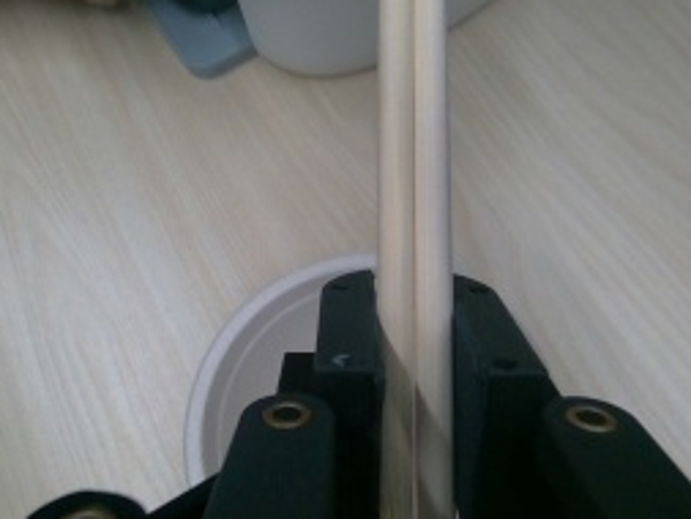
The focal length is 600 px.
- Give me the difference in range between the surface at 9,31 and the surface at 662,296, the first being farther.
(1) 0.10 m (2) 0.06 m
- (2)
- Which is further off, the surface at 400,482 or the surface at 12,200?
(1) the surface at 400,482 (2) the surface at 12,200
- (2)
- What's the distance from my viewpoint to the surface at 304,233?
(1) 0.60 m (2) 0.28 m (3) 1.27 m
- (2)
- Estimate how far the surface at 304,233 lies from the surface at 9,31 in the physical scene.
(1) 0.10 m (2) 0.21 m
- (2)
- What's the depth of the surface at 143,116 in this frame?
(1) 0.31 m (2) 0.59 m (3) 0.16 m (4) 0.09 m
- (1)
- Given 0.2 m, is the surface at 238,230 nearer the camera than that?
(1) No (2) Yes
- (1)
